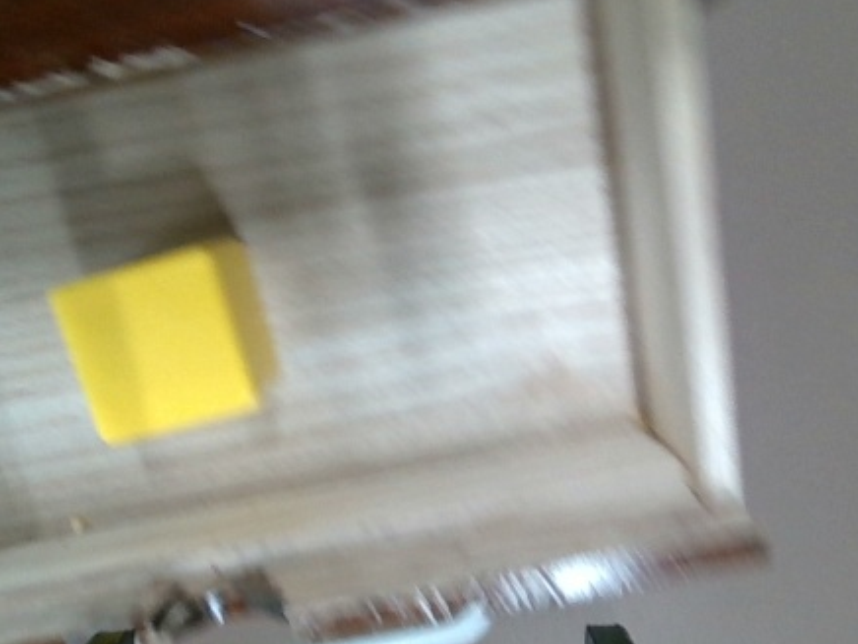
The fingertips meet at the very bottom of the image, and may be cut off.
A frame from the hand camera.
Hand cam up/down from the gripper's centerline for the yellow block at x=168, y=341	up
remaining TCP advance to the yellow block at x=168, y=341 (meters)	0.066
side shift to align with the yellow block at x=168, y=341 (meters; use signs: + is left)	+0.060
